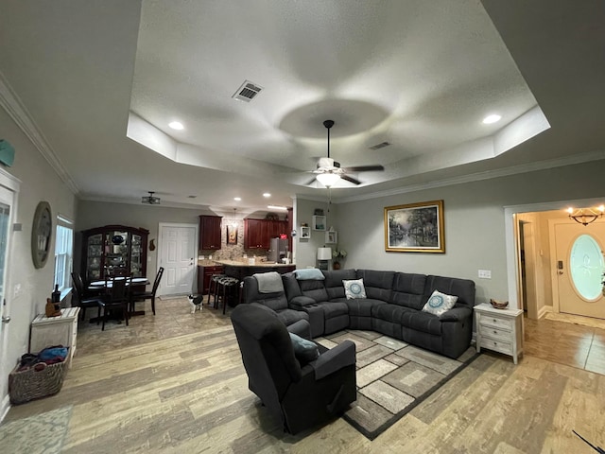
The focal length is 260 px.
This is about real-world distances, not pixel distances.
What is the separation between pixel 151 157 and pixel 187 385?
2.78 m

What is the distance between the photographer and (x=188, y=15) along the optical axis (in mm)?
1579

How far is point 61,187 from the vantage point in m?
4.30

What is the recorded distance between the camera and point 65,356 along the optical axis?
289cm

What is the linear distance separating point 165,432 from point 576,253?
7.65 metres

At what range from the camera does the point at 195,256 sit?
309 inches

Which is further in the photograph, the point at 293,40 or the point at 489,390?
the point at 489,390

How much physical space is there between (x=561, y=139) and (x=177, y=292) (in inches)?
333

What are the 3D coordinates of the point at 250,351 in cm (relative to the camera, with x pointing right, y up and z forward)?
(-43, -104, 218)

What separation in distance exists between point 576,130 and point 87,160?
5.79m

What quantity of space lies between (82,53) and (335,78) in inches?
67.3

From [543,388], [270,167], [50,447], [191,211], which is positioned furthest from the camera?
[191,211]

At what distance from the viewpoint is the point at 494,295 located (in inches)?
157

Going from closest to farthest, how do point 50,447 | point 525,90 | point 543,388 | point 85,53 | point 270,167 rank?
point 85,53 → point 50,447 → point 525,90 → point 543,388 → point 270,167

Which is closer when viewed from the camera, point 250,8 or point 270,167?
point 250,8

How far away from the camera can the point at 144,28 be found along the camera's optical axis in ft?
5.47

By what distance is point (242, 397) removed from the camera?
2.63 meters

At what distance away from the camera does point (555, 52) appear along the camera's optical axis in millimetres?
1556

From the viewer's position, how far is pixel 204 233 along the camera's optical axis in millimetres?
7832

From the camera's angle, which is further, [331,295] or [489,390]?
[331,295]

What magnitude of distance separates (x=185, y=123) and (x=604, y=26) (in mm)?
3361

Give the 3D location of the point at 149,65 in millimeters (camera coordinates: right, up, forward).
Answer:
(-1189, 1256, 2018)

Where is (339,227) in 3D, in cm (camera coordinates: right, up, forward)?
(96, -1, 666)
